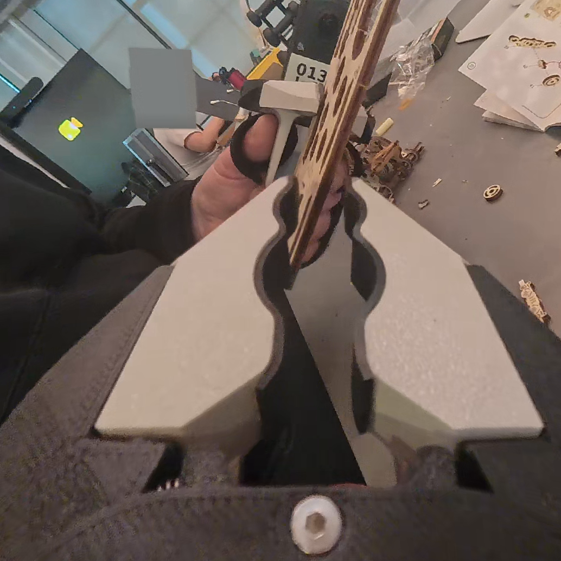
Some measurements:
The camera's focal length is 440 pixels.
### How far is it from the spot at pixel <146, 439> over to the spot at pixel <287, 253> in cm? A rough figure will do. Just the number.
5

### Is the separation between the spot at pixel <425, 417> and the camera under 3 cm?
nope

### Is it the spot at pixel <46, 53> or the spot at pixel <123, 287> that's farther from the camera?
spot at pixel <46, 53>

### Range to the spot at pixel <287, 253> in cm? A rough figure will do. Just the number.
11

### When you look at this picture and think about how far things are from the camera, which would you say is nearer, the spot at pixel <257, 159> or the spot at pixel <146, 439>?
spot at pixel <146, 439>

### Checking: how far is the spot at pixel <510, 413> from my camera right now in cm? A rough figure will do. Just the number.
7

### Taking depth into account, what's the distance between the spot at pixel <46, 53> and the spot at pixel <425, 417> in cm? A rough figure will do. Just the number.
551

